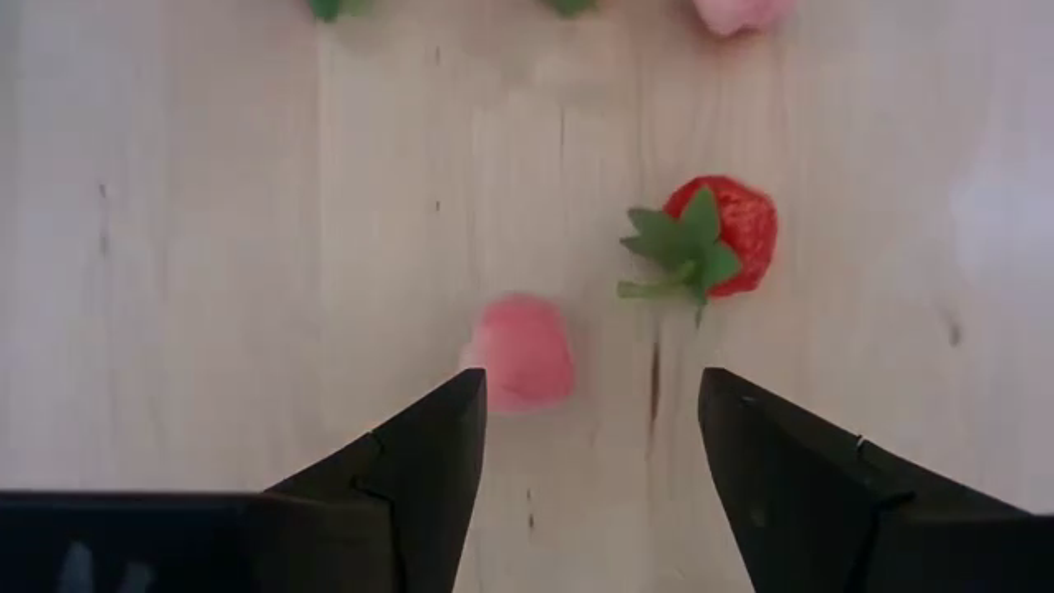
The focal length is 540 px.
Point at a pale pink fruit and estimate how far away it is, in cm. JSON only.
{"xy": [517, 346], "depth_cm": 12.7}
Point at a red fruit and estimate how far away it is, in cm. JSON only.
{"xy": [745, 205], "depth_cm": 12.8}
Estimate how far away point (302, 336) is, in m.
0.148
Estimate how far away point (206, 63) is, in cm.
15.6
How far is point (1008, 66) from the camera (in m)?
0.157
